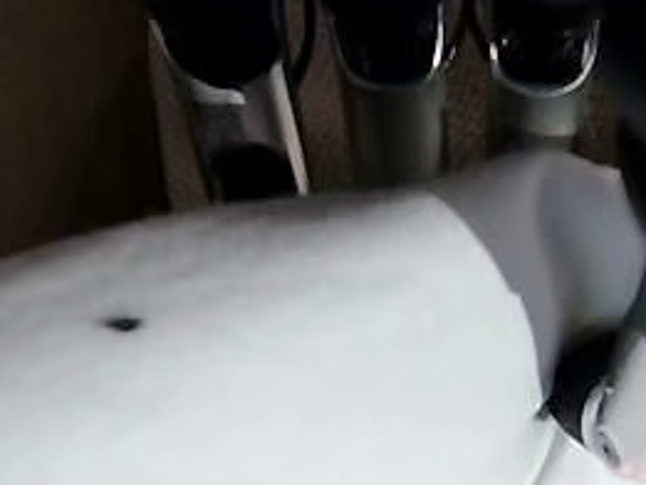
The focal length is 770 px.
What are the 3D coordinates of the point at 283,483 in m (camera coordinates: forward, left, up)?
(0.099, 0.006, -0.031)

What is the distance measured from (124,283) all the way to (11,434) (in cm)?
2.5

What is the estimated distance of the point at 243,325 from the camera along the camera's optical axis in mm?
103

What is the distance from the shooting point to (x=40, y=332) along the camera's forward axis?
0.097m

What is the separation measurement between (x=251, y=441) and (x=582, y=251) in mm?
62

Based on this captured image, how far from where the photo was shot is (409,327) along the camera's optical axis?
4.37 inches

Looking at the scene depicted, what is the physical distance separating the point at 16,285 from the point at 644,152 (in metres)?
0.077

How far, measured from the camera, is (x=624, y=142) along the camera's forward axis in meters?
0.092

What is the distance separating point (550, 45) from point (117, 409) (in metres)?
0.094

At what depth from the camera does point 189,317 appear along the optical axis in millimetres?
102

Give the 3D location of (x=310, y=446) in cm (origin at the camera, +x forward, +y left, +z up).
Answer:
(10.2, 0.2, -2.7)

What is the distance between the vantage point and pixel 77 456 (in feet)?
0.290

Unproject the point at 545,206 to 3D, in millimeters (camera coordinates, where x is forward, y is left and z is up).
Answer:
(123, -35, 6)

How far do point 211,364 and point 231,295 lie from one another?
11mm

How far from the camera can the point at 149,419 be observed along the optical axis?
93 millimetres

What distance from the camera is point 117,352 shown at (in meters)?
0.096

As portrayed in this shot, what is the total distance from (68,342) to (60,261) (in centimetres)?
1.5

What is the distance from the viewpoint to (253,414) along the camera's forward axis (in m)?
0.099
